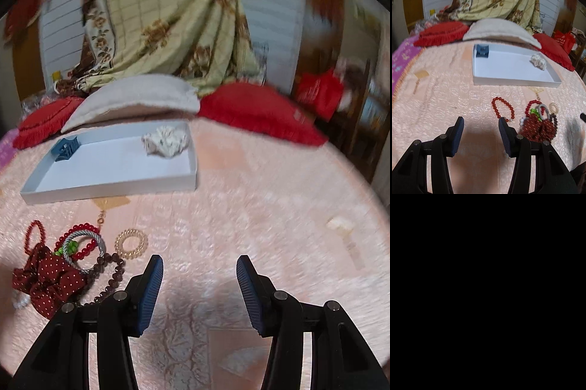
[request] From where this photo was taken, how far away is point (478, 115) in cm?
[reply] 20.4
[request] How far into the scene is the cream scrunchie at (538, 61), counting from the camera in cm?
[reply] 31.7
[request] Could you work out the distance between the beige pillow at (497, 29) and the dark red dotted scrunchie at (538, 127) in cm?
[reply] 46.1
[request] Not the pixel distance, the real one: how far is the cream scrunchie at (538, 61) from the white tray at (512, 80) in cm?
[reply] 18.7
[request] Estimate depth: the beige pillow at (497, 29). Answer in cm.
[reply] 38.0
